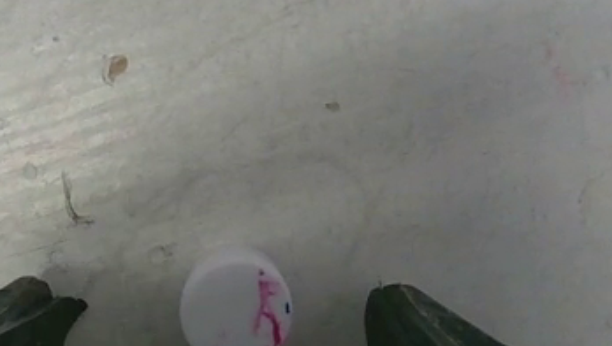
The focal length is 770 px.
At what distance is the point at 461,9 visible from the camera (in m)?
0.157

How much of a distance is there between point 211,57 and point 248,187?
0.027 m

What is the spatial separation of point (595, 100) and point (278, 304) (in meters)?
0.078

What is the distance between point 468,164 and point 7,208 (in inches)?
3.64

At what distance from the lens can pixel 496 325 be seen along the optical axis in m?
0.159

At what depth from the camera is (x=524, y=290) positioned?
0.524 feet

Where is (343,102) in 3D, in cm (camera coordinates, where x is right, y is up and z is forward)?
(0.7, 1.4, 15.4)

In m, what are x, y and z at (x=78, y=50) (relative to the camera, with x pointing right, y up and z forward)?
(-0.045, 0.024, 0.147)

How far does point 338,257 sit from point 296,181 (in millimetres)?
17

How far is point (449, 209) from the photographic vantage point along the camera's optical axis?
15.7cm

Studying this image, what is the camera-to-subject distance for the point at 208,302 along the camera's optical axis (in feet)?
0.432

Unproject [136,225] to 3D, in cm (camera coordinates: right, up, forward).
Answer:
(-3.4, -1.1, 14.9)

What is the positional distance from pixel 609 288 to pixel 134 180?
99 millimetres

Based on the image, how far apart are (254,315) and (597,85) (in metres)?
0.084

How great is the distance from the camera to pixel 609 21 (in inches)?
6.33

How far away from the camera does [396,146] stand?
0.511ft

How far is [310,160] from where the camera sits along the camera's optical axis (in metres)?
0.153

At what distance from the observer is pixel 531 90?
159 millimetres
